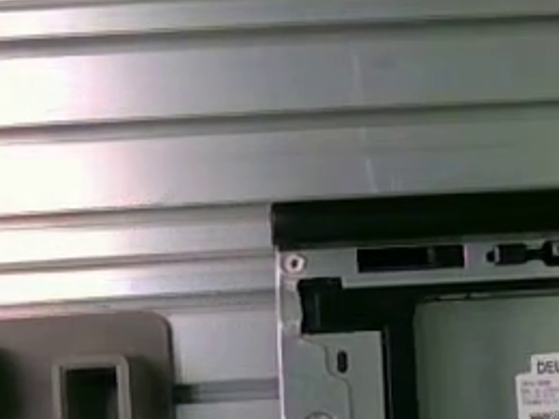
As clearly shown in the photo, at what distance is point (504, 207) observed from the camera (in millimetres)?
211

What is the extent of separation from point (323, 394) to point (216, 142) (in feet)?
0.67

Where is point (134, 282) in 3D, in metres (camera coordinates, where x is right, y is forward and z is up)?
(-0.064, 0.380, -0.033)

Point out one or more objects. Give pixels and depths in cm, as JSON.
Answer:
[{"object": "slatted table", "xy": [282, 29], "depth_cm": 39.9}]

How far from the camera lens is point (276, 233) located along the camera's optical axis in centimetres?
20.9

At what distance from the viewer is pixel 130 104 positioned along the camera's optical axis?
1.293ft

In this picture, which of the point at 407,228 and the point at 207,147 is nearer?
the point at 407,228

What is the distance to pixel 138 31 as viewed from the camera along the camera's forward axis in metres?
0.40

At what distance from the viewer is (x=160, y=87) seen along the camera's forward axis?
15.55 inches

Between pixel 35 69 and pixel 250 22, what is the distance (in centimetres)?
9.8

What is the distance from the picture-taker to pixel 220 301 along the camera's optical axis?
1.237 feet

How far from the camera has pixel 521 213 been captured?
21.1cm

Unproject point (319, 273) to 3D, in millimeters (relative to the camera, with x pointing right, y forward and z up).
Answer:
(10, 212, -16)

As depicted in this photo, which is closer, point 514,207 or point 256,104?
point 514,207

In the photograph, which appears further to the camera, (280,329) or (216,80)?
(216,80)

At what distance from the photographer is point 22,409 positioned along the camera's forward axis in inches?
14.38

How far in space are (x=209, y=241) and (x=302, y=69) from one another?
88 millimetres

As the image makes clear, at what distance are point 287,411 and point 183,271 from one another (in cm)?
18.5
